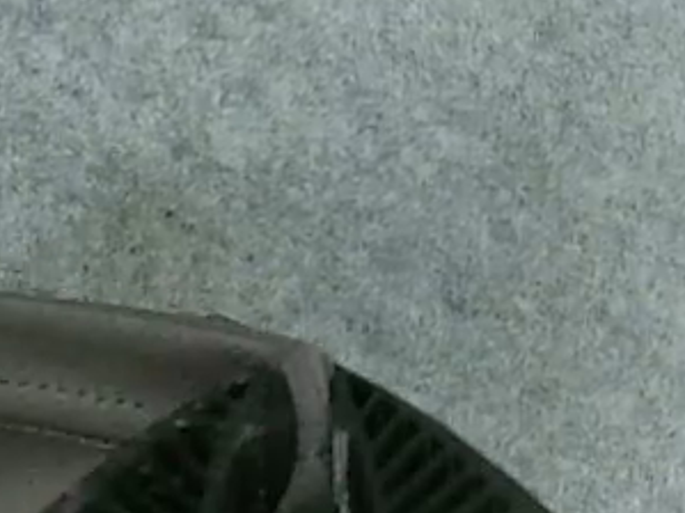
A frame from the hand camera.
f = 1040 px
Q: Is the surface at (24, 83) out past 0.6 meters from the camera? Yes or no?
A: no
Q: Looking at this photo, what's the depth of the surface at (454, 65)?
A: about 0.326 meters
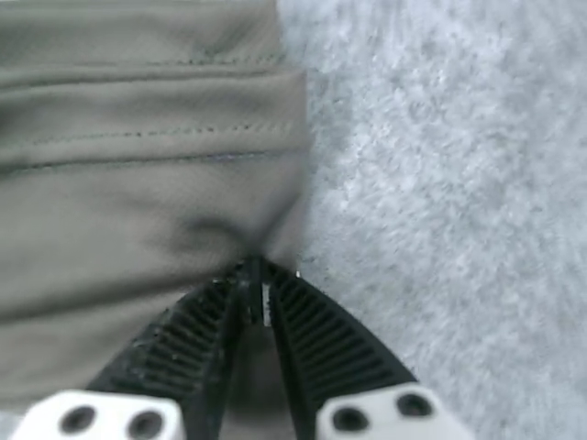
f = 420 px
Q: Is the surface at (219, 53) out past 0.04 meters from the camera? Yes or no?
A: yes
Q: Looking at this photo, what's the depth of the surface at (60, 286)?
A: about 0.119 meters
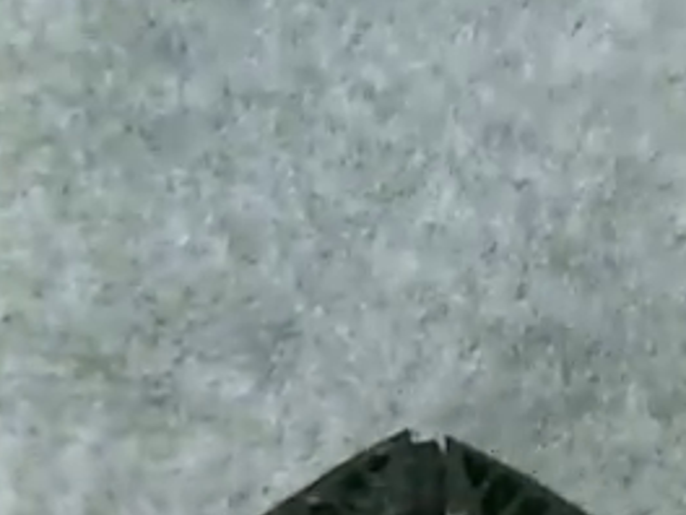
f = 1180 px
Q: Is the surface at (115, 154) out past 0.069 meters from the camera? Yes or no?
A: yes
Q: Looking at this photo, what's the depth of the surface at (92, 48)?
A: about 0.148 meters
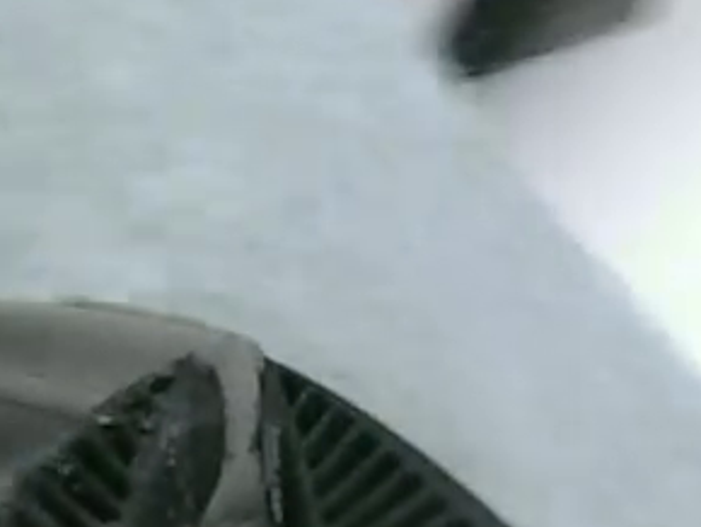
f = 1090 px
Q: Is the surface at (673, 511) out past 1.1 meters from the camera? Yes or no?
A: no
Q: Looking at this photo, what's the depth of the surface at (257, 78)?
A: about 0.418 meters
